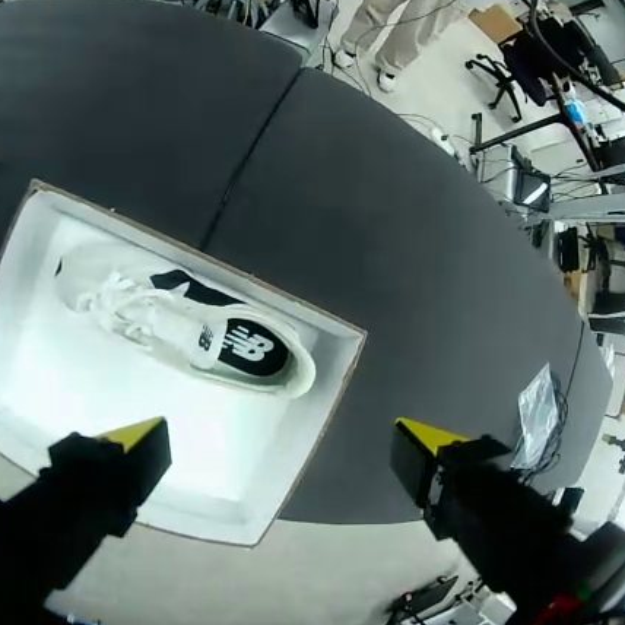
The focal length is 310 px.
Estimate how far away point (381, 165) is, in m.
0.41
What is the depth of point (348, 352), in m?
0.32
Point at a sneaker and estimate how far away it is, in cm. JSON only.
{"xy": [386, 81], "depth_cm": 118.9}
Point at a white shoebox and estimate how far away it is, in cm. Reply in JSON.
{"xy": [56, 377], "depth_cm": 31.0}
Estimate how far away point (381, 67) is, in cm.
117.0
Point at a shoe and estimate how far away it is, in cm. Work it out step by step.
Location: (199, 329)
Endpoints: (166, 361), (205, 285)
Size in the image = sqrt((205 - 166)**2 + (361 - 285)**2) = 85 px
True size ~ 8.2 cm
Distance from the camera = focal length * true size / size in the image = 310 * 8.2 / 85 = 29.9 cm
